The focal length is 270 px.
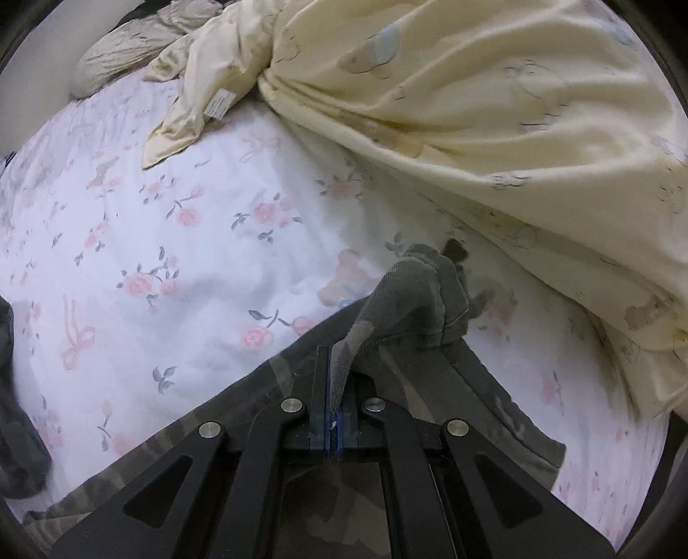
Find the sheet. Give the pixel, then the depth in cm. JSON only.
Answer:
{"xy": [171, 214], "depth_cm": 19.2}

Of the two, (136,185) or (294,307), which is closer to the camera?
(294,307)

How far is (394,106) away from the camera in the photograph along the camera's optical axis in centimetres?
13.9

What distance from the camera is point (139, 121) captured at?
28.8 centimetres

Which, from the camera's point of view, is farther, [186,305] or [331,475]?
[186,305]

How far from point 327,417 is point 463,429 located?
43 millimetres

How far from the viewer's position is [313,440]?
2.69 inches

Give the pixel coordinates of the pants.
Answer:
(229, 406)

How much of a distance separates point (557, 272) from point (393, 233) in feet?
0.457

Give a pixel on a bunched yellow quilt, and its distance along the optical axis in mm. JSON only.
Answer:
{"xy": [494, 128], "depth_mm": 108}

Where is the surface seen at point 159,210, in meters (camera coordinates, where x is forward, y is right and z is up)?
(0.193, -0.156, 0.067)

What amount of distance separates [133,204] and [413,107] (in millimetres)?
256

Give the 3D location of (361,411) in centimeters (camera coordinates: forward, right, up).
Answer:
(7.9, 0.9, -4.1)

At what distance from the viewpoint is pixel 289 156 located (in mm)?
226

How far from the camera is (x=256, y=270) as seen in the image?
0.585 feet

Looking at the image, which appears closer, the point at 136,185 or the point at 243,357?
the point at 243,357

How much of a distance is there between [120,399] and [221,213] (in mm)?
164

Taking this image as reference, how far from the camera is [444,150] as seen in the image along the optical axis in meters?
0.137

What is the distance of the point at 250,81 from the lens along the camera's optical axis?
0.835 feet

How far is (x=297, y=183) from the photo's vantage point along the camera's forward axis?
0.703 ft
